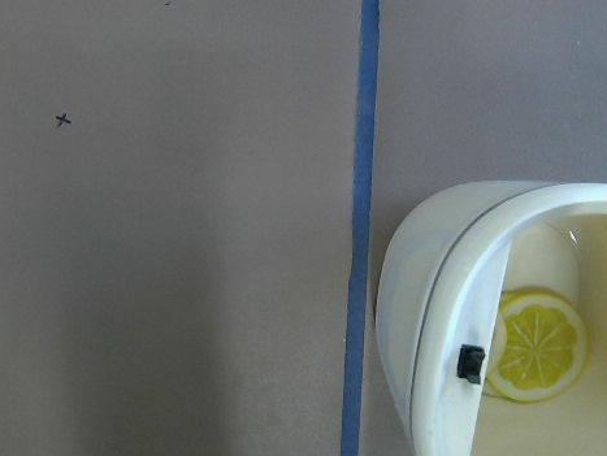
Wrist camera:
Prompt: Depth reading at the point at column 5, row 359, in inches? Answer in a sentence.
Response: The depth is 13.3 in.

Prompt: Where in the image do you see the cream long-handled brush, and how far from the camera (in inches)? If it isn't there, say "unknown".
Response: unknown

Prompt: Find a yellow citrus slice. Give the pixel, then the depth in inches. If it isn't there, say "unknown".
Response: column 538, row 344, 13.3 in

